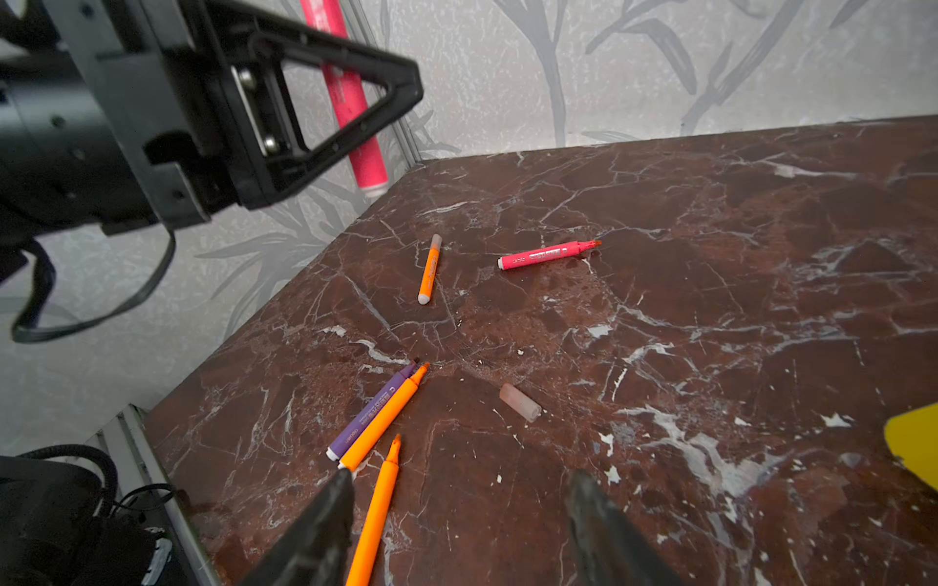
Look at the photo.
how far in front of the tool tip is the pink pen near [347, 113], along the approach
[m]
0.11 meters forward.
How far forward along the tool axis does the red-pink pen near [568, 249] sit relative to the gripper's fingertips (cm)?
Looks like 31 centimeters.
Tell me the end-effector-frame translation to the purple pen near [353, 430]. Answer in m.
You'd move 0.10 meters left, 0.17 meters down and 0.17 meters forward.
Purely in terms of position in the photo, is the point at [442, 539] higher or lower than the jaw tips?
In the photo, the point at [442, 539] appears lower than the jaw tips.
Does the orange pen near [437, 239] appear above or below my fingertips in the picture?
The orange pen near [437, 239] appears above the fingertips in the picture.
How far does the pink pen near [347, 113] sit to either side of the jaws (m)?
From here, 0.05 meters left.
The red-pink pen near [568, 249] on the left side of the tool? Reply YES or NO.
NO
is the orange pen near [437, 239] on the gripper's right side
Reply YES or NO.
NO
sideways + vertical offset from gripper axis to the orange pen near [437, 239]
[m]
In gripper coordinates, pointing the fingers straight at the orange pen near [437, 239] calls for a shift of 0.02 meters left and 0.07 meters down.
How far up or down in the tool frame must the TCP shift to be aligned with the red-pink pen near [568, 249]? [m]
Move the gripper 0.04 meters down.
